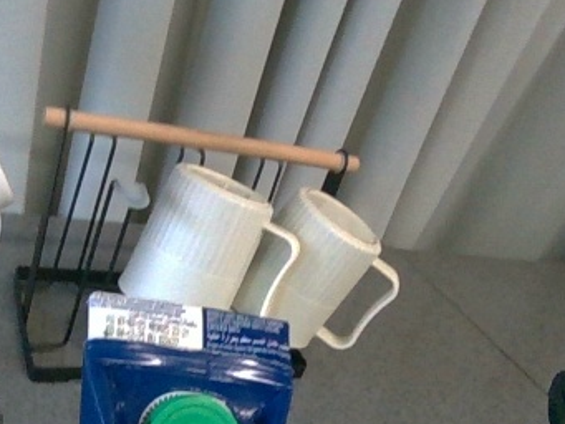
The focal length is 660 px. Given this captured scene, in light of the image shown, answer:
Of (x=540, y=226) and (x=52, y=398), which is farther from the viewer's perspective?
(x=540, y=226)

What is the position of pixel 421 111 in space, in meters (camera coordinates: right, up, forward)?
(0.151, 0.109, 0.757)

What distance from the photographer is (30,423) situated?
40.4cm

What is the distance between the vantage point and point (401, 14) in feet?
2.381

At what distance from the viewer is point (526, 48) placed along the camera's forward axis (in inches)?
31.98

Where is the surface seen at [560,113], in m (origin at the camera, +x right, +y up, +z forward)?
(0.353, 0.125, 0.900)

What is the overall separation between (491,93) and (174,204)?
0.489 m

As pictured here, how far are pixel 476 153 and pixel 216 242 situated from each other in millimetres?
542

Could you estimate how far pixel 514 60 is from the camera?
778mm

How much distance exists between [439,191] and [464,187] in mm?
64

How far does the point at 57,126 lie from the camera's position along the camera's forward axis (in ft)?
1.366

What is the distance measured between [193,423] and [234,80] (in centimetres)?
50.2

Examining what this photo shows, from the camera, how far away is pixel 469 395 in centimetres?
62.3

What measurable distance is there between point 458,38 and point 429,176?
0.614 feet

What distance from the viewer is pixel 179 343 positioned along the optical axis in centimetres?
20.3

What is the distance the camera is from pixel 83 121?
16.68 inches

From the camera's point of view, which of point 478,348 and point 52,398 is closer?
point 52,398

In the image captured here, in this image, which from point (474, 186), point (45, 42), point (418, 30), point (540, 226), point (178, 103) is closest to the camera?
point (45, 42)

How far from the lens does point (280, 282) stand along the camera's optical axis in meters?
0.466

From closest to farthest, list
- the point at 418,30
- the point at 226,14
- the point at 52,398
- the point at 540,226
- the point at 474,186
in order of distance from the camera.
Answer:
the point at 52,398 < the point at 226,14 < the point at 418,30 < the point at 474,186 < the point at 540,226

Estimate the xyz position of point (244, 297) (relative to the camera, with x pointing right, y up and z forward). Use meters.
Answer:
(-0.028, -0.062, 0.476)

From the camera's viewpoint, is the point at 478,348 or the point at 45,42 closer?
the point at 45,42

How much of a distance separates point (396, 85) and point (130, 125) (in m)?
0.390
